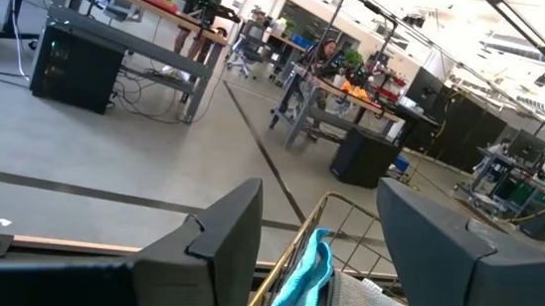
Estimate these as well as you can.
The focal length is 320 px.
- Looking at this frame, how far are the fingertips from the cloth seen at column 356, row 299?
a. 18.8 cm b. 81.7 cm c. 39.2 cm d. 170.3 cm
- a
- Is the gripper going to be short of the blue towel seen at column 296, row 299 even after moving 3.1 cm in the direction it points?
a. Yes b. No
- a
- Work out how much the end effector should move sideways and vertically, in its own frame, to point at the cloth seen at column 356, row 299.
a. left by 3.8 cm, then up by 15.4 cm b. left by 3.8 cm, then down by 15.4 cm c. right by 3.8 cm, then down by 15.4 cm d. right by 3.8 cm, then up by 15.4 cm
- c
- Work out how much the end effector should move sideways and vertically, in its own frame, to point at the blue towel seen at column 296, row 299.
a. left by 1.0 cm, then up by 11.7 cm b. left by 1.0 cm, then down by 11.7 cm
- b
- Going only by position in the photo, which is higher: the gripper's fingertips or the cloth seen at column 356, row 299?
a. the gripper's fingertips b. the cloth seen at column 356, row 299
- a
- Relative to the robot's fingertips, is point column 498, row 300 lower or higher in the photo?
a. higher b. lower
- b
